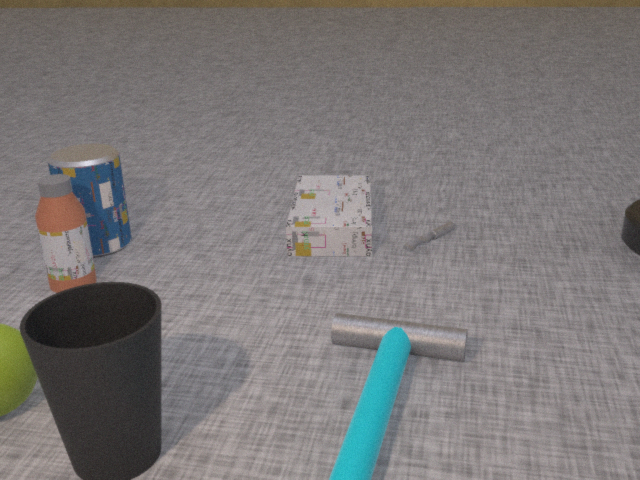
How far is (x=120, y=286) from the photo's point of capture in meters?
0.473

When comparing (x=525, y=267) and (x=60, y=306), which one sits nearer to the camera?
(x=60, y=306)

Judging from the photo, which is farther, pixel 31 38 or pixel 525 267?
pixel 31 38

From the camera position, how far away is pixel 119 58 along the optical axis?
6.313 feet

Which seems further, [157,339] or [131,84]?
[131,84]

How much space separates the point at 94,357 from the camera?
1.325ft

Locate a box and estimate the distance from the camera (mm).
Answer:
[330, 216], 768 mm

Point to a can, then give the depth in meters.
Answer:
(97, 193), 0.740 meters

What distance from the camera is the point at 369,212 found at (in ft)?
2.547

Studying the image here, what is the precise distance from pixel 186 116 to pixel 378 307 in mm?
794

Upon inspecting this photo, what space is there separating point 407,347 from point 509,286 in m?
0.177

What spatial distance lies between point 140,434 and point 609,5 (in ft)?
9.155

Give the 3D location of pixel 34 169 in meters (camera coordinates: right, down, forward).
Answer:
(-0.430, -0.106, 1.057)

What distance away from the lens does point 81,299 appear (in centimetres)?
47.2

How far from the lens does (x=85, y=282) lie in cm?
70.1

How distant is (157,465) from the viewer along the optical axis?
472mm

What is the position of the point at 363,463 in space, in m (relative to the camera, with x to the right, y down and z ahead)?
(0.027, 0.139, 0.436)

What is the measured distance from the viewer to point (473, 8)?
2785mm

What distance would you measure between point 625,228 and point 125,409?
571 millimetres
